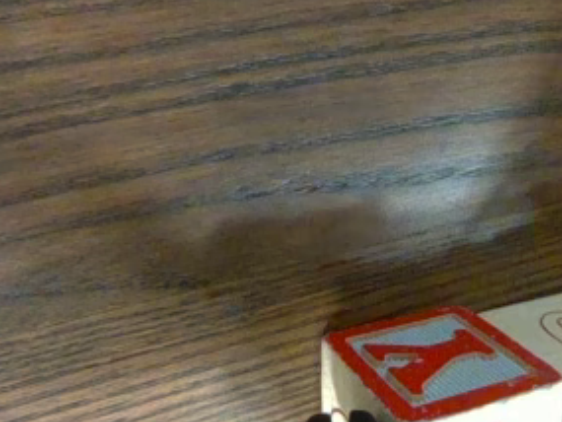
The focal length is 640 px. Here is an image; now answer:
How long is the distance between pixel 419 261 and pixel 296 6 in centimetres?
4.9

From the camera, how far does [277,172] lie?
0.101m

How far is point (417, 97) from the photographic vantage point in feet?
0.346

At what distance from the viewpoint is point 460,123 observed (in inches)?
4.31

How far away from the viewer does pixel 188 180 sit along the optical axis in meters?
0.097

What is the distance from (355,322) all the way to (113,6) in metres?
0.064

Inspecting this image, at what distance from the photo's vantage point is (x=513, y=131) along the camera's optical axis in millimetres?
113

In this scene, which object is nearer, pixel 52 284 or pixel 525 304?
pixel 52 284

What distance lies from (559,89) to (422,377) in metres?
0.059

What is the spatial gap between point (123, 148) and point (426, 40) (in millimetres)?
51

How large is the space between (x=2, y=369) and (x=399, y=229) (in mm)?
65

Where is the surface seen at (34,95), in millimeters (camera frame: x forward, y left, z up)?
(88, 32, 15)

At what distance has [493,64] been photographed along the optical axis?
108mm

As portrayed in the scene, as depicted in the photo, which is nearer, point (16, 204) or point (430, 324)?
point (16, 204)

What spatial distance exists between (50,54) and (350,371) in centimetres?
6.3

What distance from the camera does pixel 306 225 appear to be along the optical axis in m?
0.105

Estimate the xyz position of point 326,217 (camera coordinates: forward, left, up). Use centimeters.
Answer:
(10.6, -0.8, -0.1)

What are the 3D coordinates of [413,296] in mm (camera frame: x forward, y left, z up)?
(116, -25, -16)

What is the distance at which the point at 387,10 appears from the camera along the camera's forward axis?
0.327 ft

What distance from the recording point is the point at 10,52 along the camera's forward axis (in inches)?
3.36
